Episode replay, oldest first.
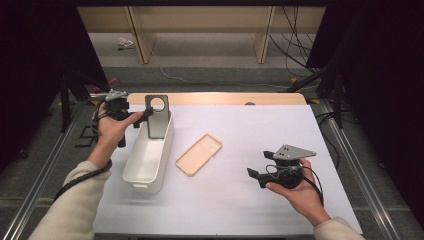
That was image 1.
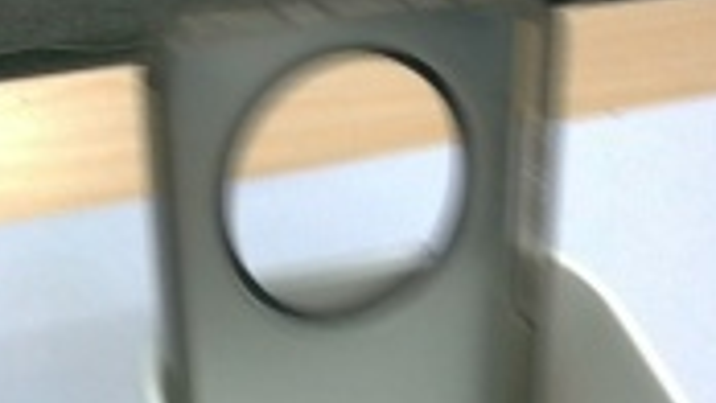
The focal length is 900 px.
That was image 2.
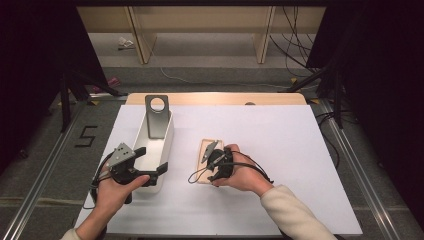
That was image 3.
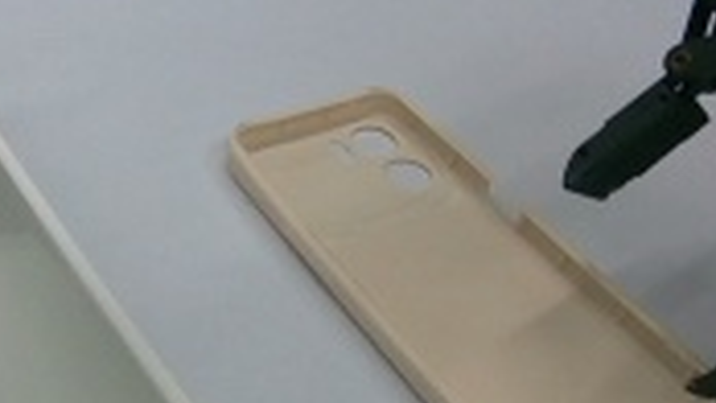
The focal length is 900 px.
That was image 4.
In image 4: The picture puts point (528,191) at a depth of 346 mm.
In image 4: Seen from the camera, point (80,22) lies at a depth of 370 mm.
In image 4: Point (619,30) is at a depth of 458 mm.
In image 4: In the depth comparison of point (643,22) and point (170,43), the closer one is point (170,43).
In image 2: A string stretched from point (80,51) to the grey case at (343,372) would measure 1327 mm.
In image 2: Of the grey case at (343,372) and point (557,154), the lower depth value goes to the grey case at (343,372).
